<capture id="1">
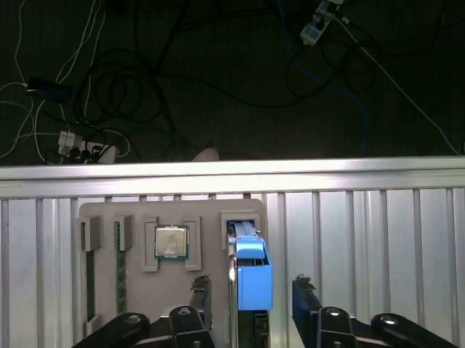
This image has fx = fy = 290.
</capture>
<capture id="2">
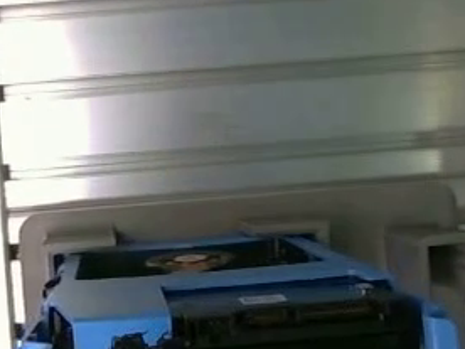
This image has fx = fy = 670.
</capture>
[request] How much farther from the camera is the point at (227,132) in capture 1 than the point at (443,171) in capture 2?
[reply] 79 cm
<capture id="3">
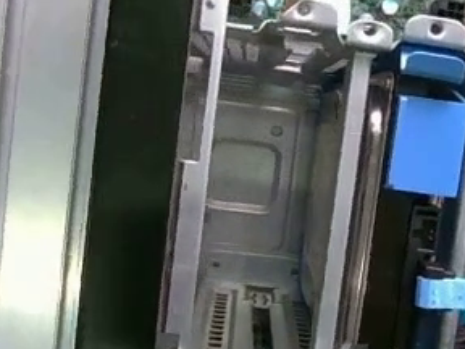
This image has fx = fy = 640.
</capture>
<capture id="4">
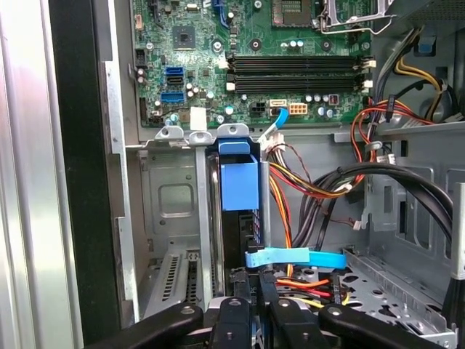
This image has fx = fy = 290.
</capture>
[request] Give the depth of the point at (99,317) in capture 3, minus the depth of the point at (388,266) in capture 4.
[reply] -14 cm
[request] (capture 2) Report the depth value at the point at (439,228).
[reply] ~34 cm
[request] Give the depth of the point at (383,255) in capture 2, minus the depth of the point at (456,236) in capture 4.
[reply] 17 cm
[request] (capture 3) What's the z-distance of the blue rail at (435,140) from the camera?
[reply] ~17 cm
